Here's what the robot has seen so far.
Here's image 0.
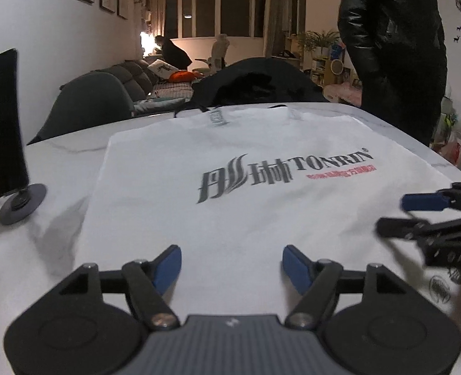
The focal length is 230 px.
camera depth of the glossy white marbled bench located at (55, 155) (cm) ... 31
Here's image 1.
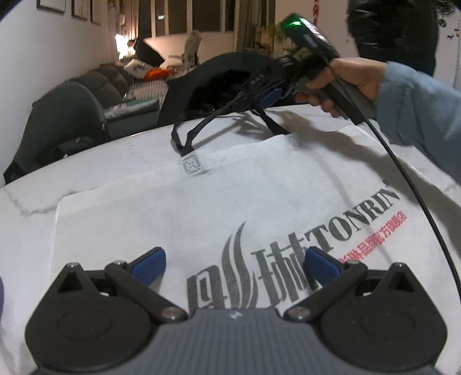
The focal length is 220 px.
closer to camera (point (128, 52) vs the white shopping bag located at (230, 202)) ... white shopping bag located at (230, 202)
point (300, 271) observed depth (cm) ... 14
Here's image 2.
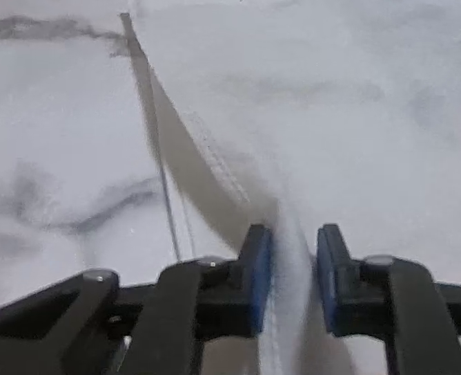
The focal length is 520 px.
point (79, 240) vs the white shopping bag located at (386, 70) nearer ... point (79, 240)
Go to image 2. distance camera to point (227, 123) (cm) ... 22
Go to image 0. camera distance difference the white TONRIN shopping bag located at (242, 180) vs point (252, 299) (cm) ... 11
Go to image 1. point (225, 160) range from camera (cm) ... 23
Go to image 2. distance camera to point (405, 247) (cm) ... 17
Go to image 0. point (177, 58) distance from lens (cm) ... 332
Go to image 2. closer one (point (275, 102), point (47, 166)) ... point (47, 166)
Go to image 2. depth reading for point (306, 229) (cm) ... 18
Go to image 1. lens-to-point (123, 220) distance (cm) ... 18
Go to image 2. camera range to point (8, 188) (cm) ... 19
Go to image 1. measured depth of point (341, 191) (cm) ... 21
